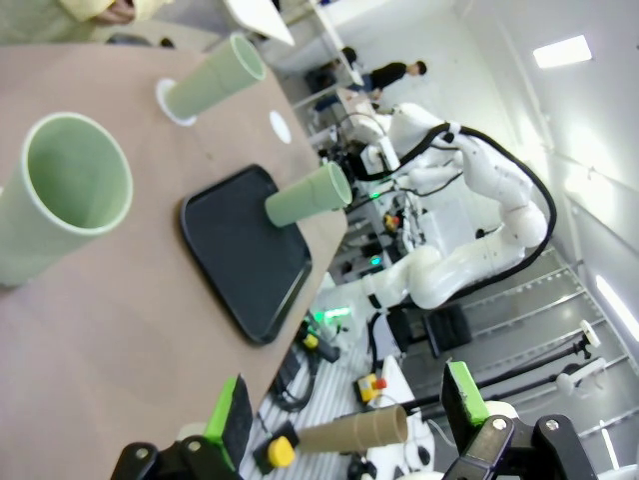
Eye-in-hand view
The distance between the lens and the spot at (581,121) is 2.47 meters.
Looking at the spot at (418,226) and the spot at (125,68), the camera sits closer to the spot at (125,68).
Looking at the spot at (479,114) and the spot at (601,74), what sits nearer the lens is the spot at (601,74).
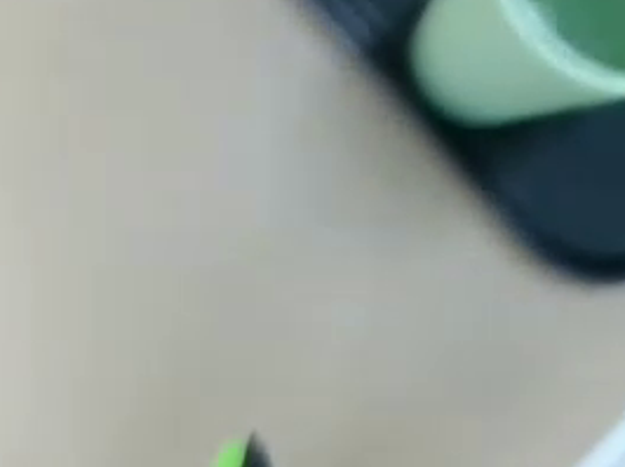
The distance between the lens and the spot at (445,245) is 0.39 meters.
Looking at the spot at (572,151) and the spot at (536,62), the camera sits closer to the spot at (536,62).
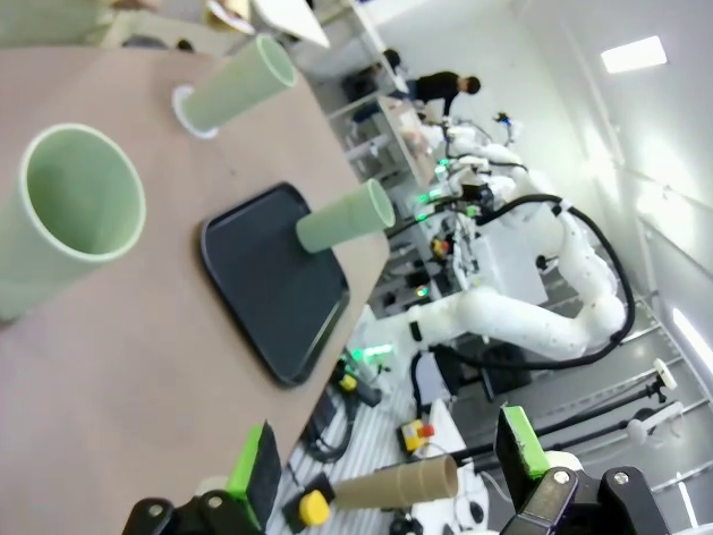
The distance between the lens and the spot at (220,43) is 2.60 meters.
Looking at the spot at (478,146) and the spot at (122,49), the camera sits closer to the spot at (122,49).
